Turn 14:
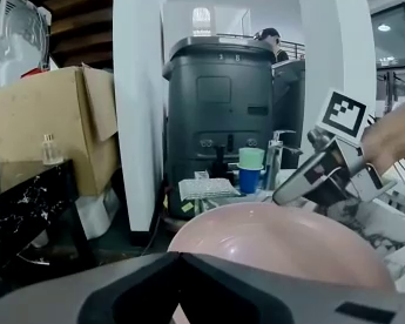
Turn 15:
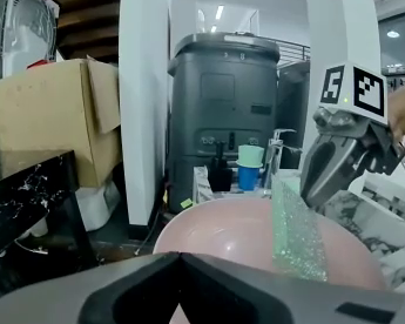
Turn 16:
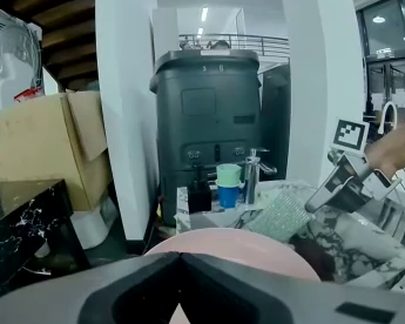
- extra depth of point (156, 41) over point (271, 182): 100.5cm
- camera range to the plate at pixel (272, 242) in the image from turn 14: 25.6cm
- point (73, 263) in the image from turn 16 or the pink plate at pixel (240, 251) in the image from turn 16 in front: The pink plate at pixel (240, 251) in the image from turn 16
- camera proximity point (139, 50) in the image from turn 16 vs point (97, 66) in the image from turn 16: Point (139, 50) in the image from turn 16
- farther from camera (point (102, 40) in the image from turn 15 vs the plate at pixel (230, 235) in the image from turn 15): Point (102, 40) in the image from turn 15
